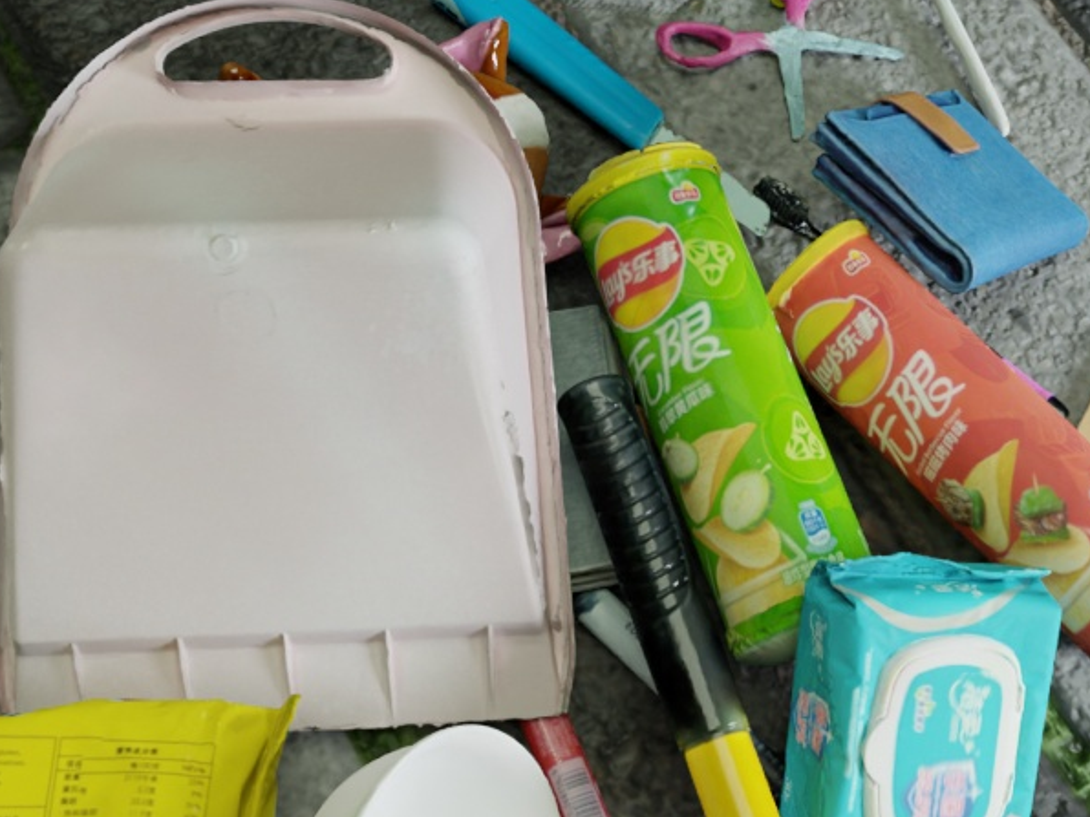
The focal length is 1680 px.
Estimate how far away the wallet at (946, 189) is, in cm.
79.5
